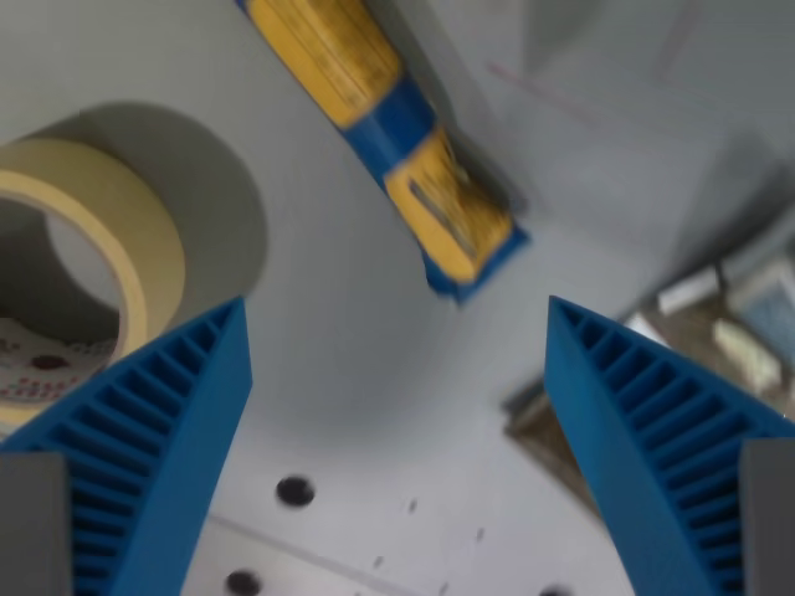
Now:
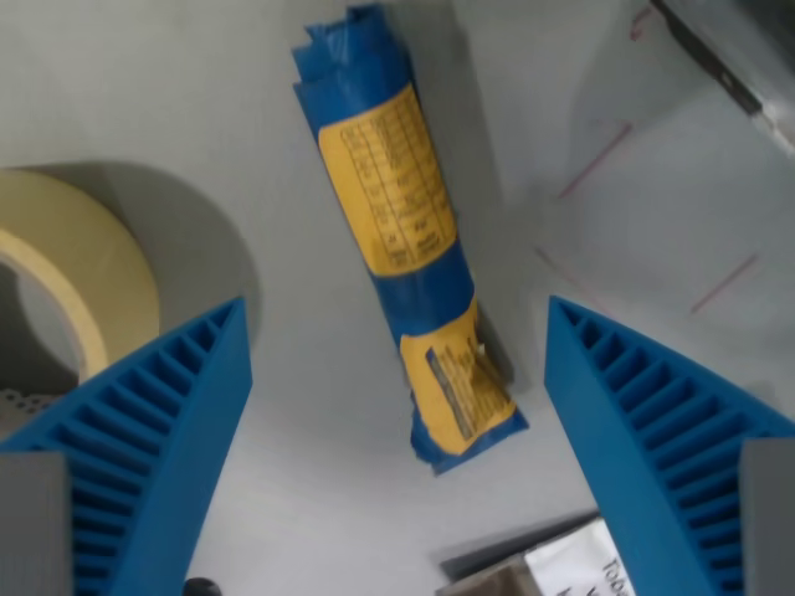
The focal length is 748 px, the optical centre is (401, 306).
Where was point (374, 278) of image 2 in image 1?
[342, 132]
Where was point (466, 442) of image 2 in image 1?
[473, 263]
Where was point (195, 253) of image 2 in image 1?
[191, 170]
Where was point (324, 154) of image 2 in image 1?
[260, 26]
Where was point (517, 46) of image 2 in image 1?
out of view
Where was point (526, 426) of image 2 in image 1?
[527, 238]
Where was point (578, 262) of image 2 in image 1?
[531, 68]
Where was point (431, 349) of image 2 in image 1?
[412, 180]
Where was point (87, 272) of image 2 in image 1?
[95, 196]
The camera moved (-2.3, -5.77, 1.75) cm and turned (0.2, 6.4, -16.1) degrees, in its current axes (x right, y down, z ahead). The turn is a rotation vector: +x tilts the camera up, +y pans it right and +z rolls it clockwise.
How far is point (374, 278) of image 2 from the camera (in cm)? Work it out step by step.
Match in image 1: (342, 132)
Lens distortion: small
Without the rotation = (342, 132) rotated by (-0.2, -6.4, 16.1) degrees = (309, 111)
Disparity in y = 111 − 278 = -167 px
Pixels from centre = 111 − 306 = -195 px
Depth = (focal length × move down − pixels from centre × move ahead) ÷ disparity = (748 × (-5.77) − (-195) × 1.75) ÷ (-167) = (-4315.96 − (-341.25)) ÷ (-167) = -3974.71 ÷ (-167) = 23.8 cm
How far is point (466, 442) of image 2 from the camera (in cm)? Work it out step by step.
Match in image 1: (473, 263)
Lens distortion: small
Without the rotation = (473, 263) rotated by (-0.2, -6.4, 16.1) degrees = (399, 276)
Disparity in y = 276 − 442 = -166 px
Pixels from centre = 276 − 306 = -30 px
Depth = (focal length × move down − pixels from centre × move ahead) ÷ disparity = (748 × (-5.77) − (-30) × 1.75) ÷ (-166) = (-4315.96 − (-52.5)) ÷ (-166) = -4263.46 ÷ (-166) = 25.7 cm
